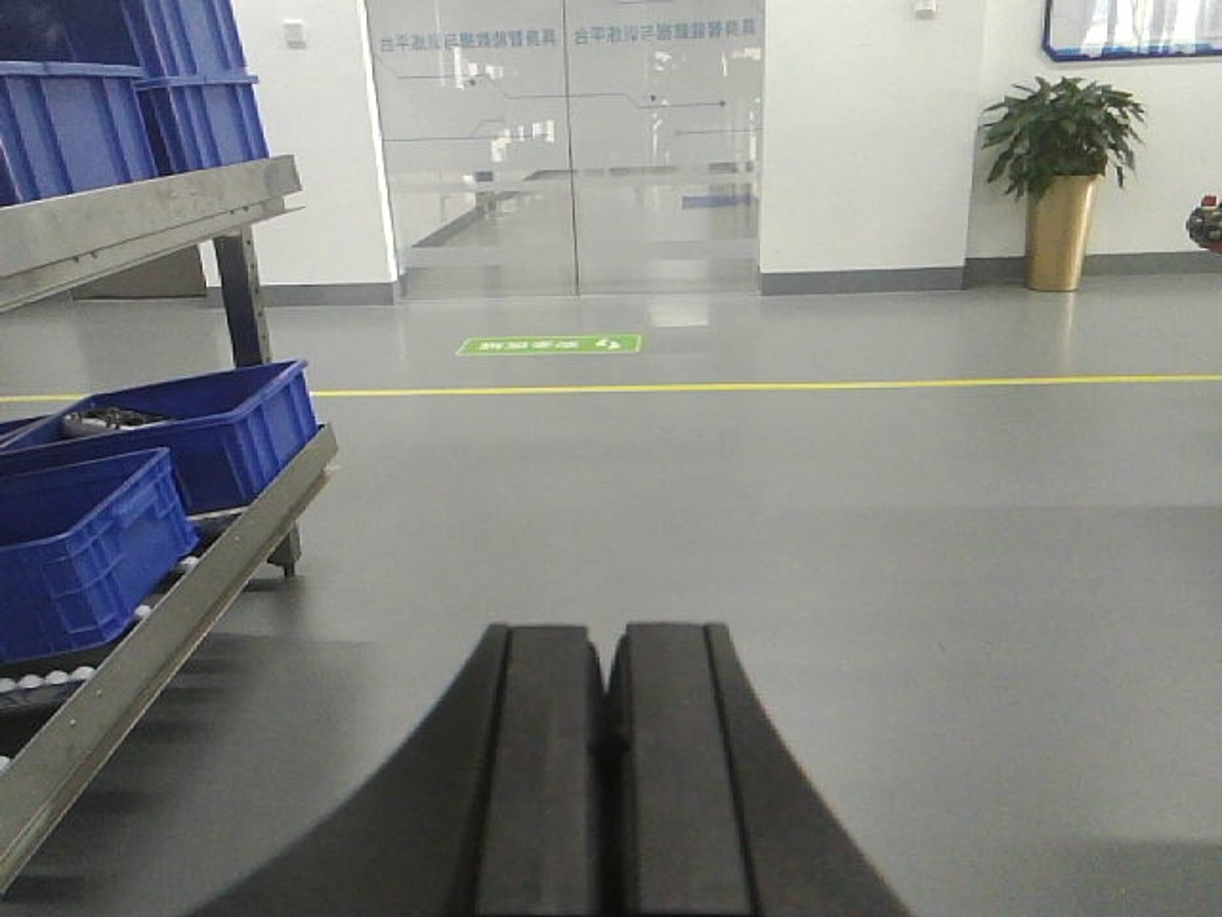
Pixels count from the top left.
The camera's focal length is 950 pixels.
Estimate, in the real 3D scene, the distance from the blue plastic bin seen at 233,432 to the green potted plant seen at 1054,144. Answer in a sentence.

It comes to 386.6 centimeters.

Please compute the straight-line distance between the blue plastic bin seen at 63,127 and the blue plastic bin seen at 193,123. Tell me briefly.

About 36.9 centimeters, straight-line.

